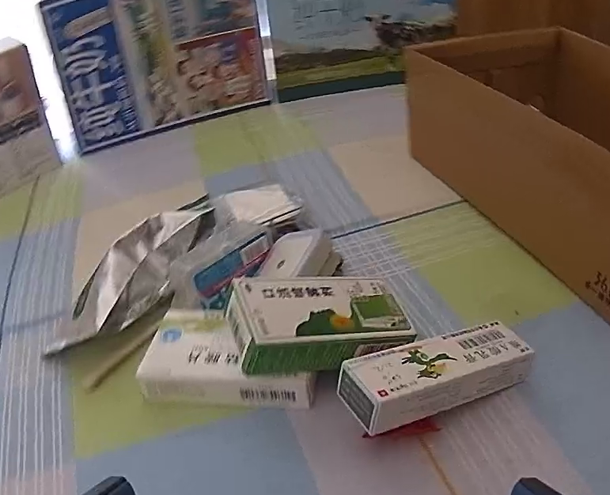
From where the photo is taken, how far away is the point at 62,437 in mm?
461

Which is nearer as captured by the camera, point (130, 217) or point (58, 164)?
point (130, 217)

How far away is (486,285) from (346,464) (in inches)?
9.03

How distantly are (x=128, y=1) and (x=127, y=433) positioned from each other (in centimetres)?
59.7

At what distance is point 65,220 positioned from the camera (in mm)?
757

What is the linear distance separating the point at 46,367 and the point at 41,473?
127 mm

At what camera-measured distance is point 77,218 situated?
2.484 feet

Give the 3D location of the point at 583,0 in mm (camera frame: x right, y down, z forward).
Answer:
(459, -441, 876)

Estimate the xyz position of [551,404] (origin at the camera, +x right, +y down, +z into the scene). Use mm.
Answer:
(192, 118, 424)

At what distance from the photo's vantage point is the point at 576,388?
431mm

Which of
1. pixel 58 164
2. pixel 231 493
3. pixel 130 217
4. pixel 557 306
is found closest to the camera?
pixel 231 493

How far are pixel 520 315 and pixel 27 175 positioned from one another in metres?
0.705

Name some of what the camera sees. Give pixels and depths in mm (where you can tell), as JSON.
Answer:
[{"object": "open brown cardboard carton", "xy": [596, 184]}, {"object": "blue-and-white packet", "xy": [228, 268]}, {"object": "green-and-white box", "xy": [320, 323]}, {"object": "bench", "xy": [194, 470], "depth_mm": 417}, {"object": "white flat box", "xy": [209, 367]}, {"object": "crumpled silver foil bag", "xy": [133, 272]}]

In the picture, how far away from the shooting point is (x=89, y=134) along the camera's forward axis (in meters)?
0.844

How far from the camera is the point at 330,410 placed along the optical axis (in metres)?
0.450

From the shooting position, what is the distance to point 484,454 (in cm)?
39.9

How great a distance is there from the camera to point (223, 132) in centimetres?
88.5

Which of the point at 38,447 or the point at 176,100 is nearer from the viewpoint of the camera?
the point at 38,447
